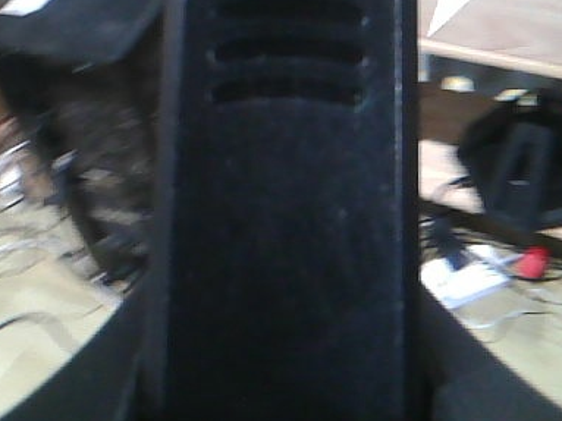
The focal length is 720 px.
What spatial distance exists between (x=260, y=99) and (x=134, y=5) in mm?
999

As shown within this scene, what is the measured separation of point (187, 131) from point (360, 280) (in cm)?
2.9

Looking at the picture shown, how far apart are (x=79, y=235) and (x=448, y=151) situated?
2.353 feet

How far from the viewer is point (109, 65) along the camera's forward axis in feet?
3.142

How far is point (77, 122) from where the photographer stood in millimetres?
1080

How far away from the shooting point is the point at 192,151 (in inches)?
3.64

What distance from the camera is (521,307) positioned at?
4.262ft

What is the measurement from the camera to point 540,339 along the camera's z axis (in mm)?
1258

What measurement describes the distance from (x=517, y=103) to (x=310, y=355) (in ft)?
4.302

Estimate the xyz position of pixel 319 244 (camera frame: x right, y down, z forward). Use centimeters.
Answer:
(0.5, 0.4, 9.1)

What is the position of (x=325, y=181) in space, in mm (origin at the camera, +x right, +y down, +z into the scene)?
(6, -4, 92)

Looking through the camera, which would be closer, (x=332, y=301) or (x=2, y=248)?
(x=332, y=301)

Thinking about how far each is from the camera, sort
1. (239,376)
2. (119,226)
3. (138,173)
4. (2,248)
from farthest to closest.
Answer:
(2,248)
(119,226)
(138,173)
(239,376)

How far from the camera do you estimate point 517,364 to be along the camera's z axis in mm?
1251

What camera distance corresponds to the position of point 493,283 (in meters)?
1.324

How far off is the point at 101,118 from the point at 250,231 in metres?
1.004

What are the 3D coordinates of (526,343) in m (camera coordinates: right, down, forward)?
(0.411, 0.222, 1.259)

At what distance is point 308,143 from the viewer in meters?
0.092

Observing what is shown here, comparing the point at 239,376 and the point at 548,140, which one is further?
the point at 548,140

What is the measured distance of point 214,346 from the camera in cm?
8.8

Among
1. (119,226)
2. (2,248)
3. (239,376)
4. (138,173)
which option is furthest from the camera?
(2,248)

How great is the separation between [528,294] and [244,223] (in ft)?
4.286

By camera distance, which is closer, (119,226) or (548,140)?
(548,140)
